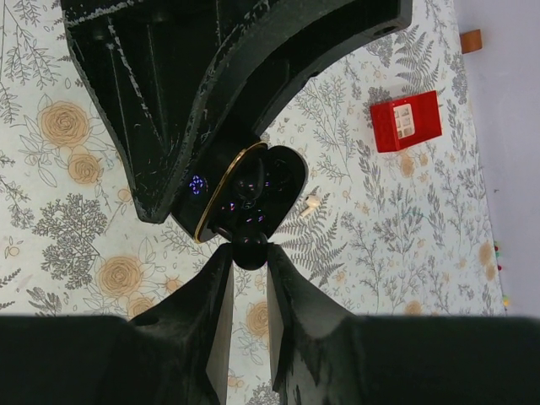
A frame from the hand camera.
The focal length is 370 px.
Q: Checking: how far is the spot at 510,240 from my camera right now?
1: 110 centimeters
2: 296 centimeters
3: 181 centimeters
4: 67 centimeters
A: 4
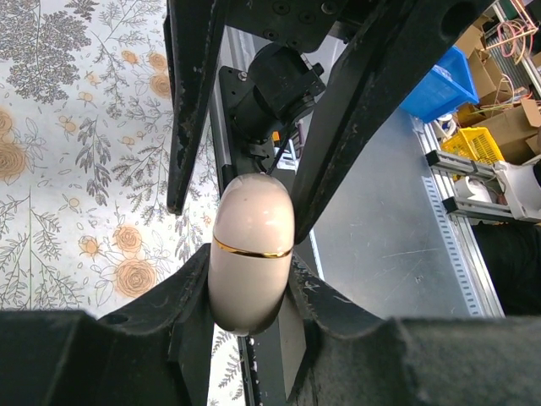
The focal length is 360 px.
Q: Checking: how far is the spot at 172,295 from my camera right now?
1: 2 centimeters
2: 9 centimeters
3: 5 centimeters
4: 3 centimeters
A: 2
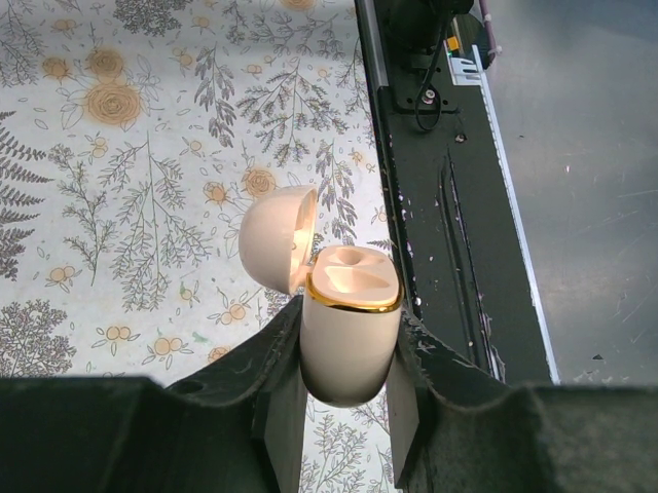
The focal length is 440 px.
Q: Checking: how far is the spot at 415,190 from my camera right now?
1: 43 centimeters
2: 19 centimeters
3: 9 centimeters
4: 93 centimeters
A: 1
